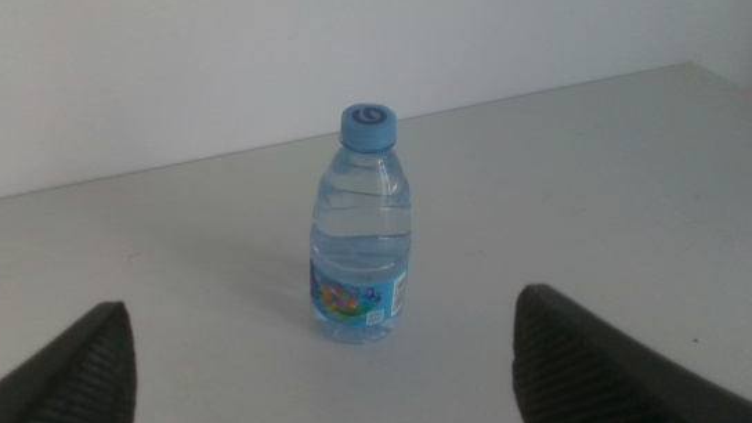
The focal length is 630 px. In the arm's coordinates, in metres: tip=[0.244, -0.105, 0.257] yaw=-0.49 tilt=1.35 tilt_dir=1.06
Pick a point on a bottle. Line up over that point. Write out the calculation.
Bottle: pixel (360, 235)
Spot straight below the gripper: below the image
Gap right in the image ~ 0.034 m
Gap up in the image ~ 0.195 m
Image right, in the arm's axes = (cos(yaw), sin(yaw)) = (cos(-0.49), sin(-0.49)) = (0.882, -0.471)
Image up, in the arm's axes = (-sin(yaw), cos(yaw)) = (0.471, 0.882)
Move = gap right * image right + gap up * image up = 0.034 * (0.882, -0.471) + 0.195 * (0.471, 0.882) = (0.122, 0.156) m
Goal = tip + move = (0.244, -0.105) + (0.122, 0.156) = (0.366, 0.051) m
Distance to move = sqrt(0.122**2 + 0.156**2) = 0.198 m
Lined up before moving (within 0.02 m)? 0.198 >= 0.02, so no
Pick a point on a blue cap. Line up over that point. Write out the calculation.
Blue cap: pixel (367, 118)
Spot straight below the gripper: below the image
Gap right in the image ~ 0.034 m
Gap up in the image ~ 0.217 m
Image right, in the arm's axes = (cos(yaw), sin(yaw)) = (cos(-0.49), sin(-0.49)) = (0.882, -0.471)
Image up, in the arm's axes = (-sin(yaw), cos(yaw)) = (0.471, 0.882)
Move = gap right * image right + gap up * image up = 0.034 * (0.882, -0.471) + 0.217 * (0.471, 0.882) = (0.132, 0.175) m
Goal = tip + move = (0.244, -0.105) + (0.132, 0.175) = (0.376, 0.070) m
Distance to move = sqrt(0.132**2 + 0.175**2) = 0.219 m
Lined up before moving (within 0.02 m)? 0.219 >= 0.02, so no
